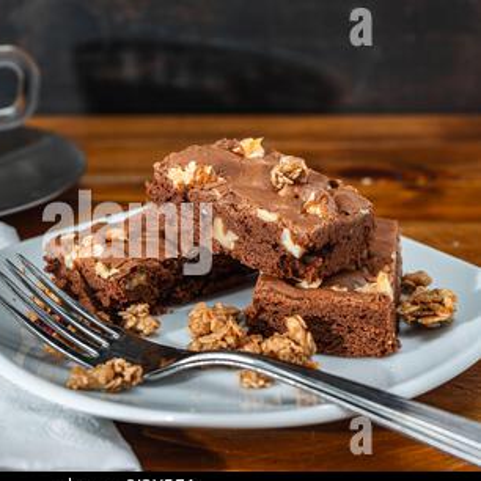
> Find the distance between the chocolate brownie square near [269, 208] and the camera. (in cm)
55.6 cm
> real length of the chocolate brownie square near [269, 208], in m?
0.078 m
